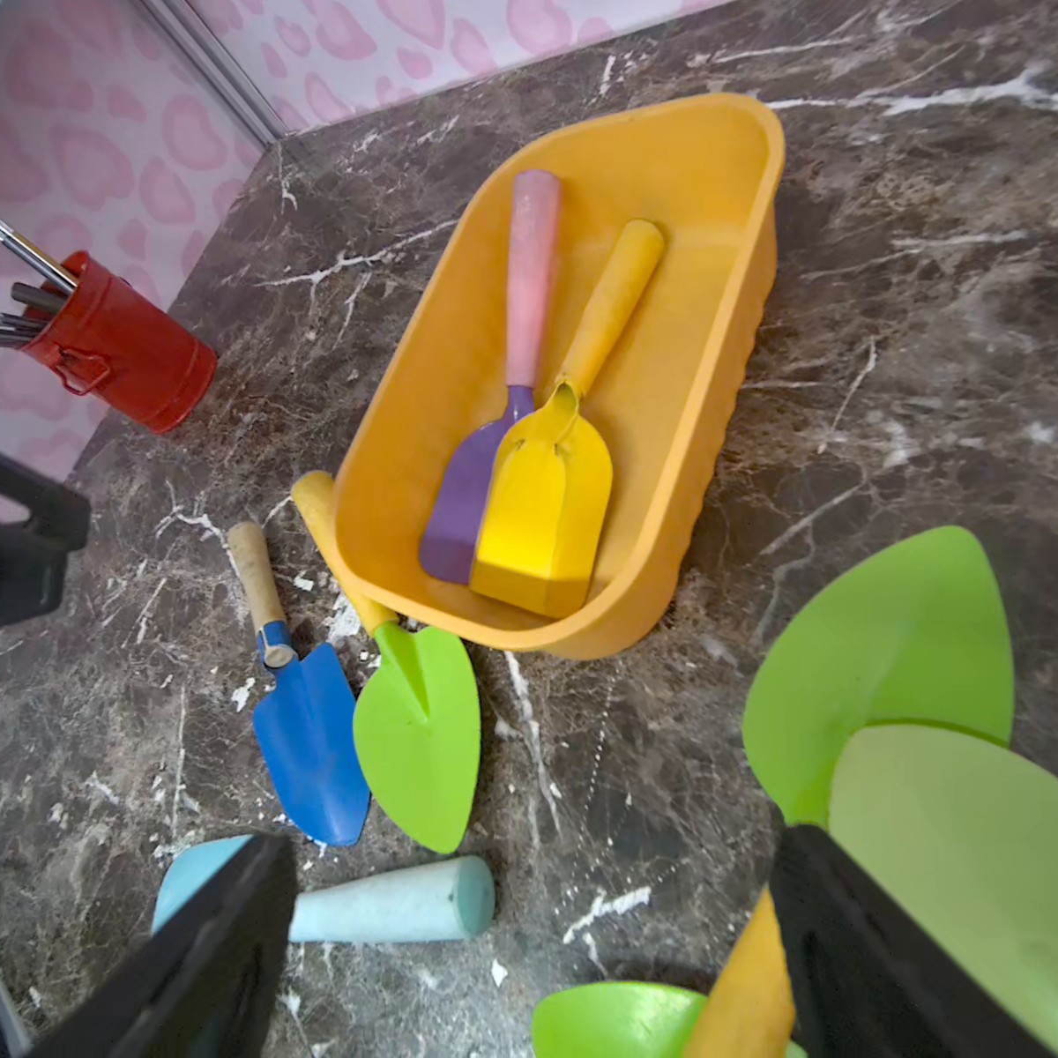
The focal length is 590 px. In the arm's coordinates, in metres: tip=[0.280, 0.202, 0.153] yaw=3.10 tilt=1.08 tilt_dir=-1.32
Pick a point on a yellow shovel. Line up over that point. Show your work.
Yellow shovel: pixel (543, 512)
Where the gripper would land: (718, 893)
Error right in the picture ~ -0.049 m
Error up in the picture ~ 0.140 m
Picture right, in the arm's axes = (cos(yaw), sin(yaw)) = (cos(3.10), sin(3.10)) = (-0.999, 0.042)
Picture up, in the arm's axes = (-sin(yaw), cos(yaw)) = (-0.042, -0.999)
Move = error right * picture right + error up * picture up = -0.049 * (-0.999, 0.042) + 0.140 * (-0.042, -0.999) = (0.043, -0.142) m
Goal = tip + move = (0.280, 0.202) + (0.043, -0.142) = (0.323, 0.060) m
Distance to move = sqrt(0.043**2 + (-0.142)**2) = 0.148 m
Already lined up (within 0.02 m)? 0.148 >= 0.02, so no
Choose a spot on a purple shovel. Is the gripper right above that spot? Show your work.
Purple shovel: pixel (461, 494)
Where the gripper would land: (718, 893)
Error right in the picture ~ -0.101 m
Error up in the picture ~ 0.170 m
Picture right, in the arm's axes = (cos(yaw), sin(yaw)) = (cos(3.10), sin(3.10)) = (-0.999, 0.042)
Picture up, in the arm's axes = (-sin(yaw), cos(yaw)) = (-0.042, -0.999)
Move = error right * picture right + error up * picture up = -0.101 * (-0.999, 0.042) + 0.170 * (-0.042, -0.999) = (0.094, -0.174) m
Goal = tip + move = (0.280, 0.202) + (0.094, -0.174) = (0.374, 0.028) m
Distance to move = sqrt(0.094**2 + (-0.174)**2) = 0.198 m
Lined up (within 0.02 m)? 0.198 >= 0.02, so no
